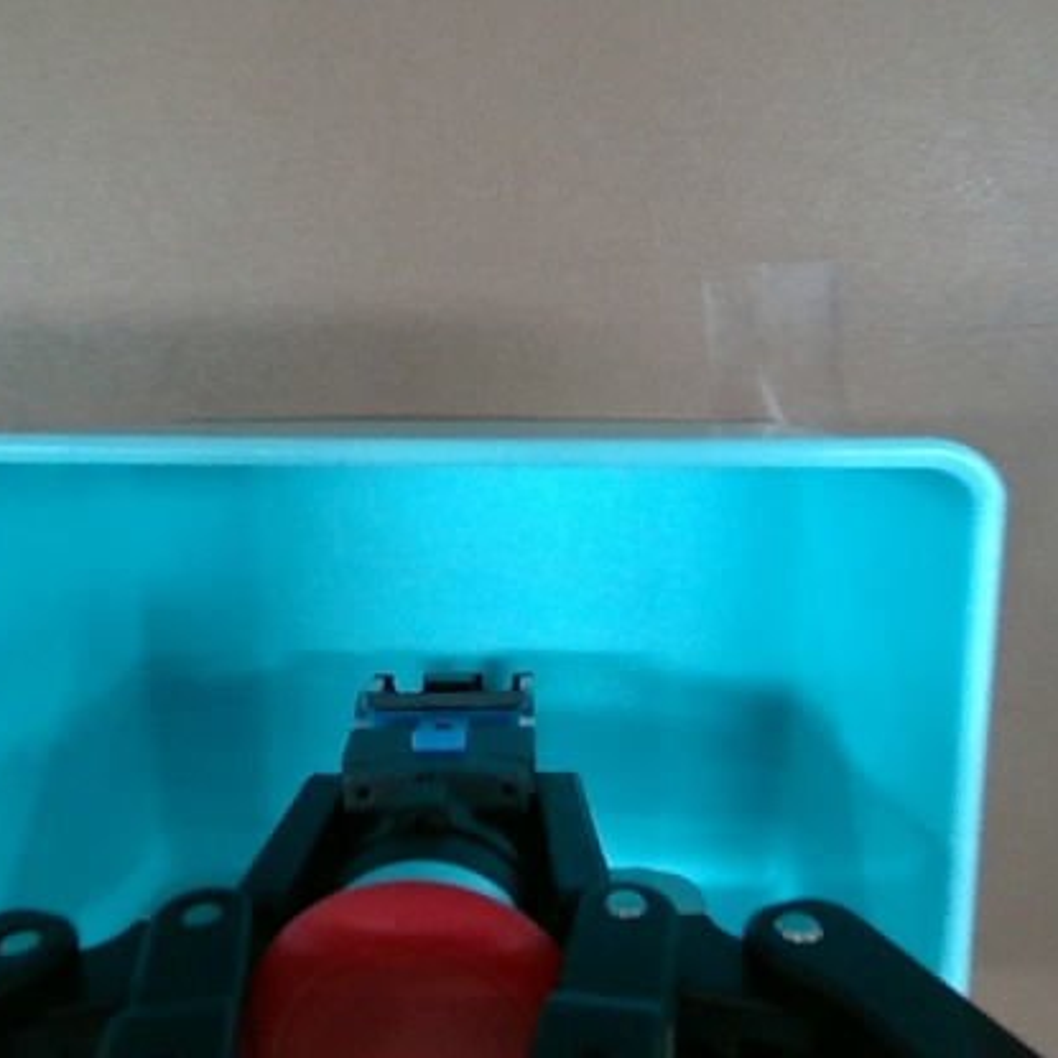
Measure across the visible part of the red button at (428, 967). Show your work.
True size ≈ 3.2 cm
Edges: (258, 967), (559, 967)
Size in the image = 559 - 258 = 301 px
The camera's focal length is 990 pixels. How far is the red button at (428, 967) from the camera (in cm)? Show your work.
Depth = focal length × true size / size in the image = 990 × 3.2 / 301 = 10.5 cm
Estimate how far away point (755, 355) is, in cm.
17.7
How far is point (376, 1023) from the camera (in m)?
0.100
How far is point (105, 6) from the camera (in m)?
0.176
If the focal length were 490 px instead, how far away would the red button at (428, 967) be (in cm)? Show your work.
Depth = focal length × true size / size in the image = 490 × 3.2 / 301 = 5.2 cm
